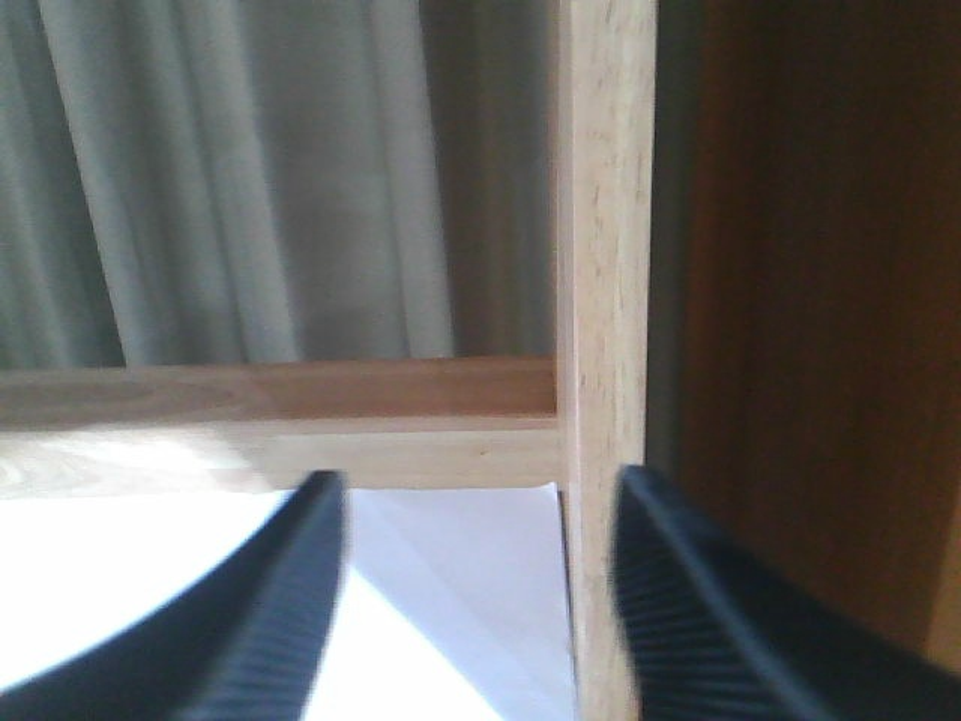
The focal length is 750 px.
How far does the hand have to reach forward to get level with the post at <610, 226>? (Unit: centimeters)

6.4

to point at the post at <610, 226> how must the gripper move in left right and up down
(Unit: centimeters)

3.0 to the right, 3.4 up

